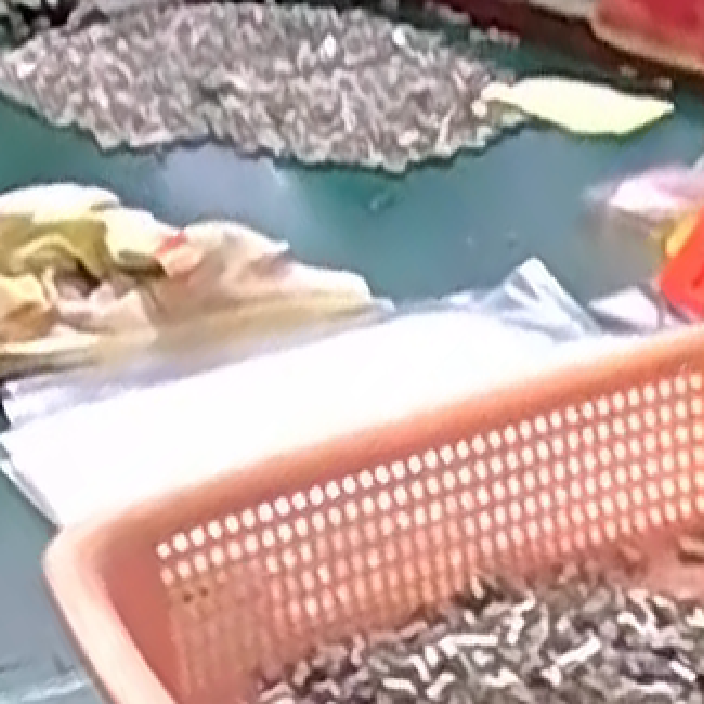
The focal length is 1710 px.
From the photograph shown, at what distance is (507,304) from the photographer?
79.9 cm

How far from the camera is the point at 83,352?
0.745 meters

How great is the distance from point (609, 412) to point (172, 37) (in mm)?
736

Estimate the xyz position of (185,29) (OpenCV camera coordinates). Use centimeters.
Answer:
(-12.1, -23.1, 125.7)

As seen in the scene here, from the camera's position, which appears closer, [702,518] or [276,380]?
[702,518]

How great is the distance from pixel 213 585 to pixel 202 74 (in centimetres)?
69.8

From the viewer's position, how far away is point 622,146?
1.031m

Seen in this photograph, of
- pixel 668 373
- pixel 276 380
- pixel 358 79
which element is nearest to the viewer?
pixel 668 373

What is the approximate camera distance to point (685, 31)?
71.7 centimetres

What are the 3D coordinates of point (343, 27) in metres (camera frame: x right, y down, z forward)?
(-0.008, -0.227, 1.238)

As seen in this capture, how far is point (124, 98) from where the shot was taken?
3.711ft

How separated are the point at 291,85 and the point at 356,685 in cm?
68.4

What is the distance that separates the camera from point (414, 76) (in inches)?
43.32

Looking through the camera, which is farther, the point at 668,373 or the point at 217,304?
the point at 217,304

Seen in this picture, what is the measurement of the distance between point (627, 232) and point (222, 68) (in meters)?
0.471

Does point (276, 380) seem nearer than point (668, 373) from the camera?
No

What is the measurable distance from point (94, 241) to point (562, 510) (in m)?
0.290

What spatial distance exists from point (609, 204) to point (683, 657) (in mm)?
308

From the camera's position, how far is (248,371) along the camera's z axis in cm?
74.0

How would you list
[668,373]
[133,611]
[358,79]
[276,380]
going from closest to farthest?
[133,611]
[668,373]
[276,380]
[358,79]

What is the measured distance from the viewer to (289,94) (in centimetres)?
112.9

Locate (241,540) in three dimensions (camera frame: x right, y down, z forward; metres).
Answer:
(-0.034, 0.057, 0.519)

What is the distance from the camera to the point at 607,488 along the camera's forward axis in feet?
1.934
